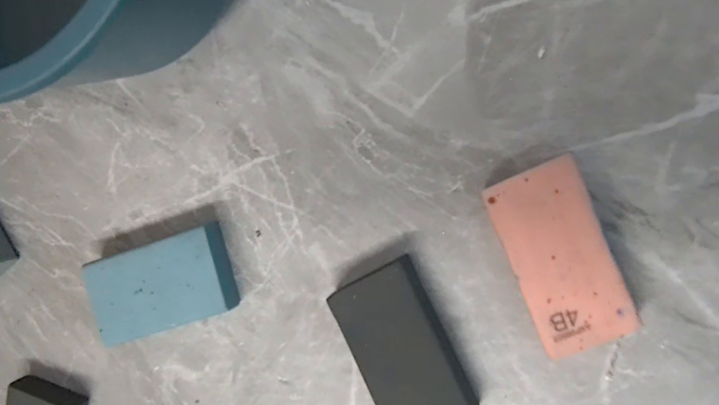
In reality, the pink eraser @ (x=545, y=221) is 1 inch wide.
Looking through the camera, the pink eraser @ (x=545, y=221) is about 6 inches away.
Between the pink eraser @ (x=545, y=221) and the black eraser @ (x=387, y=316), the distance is 2 inches.
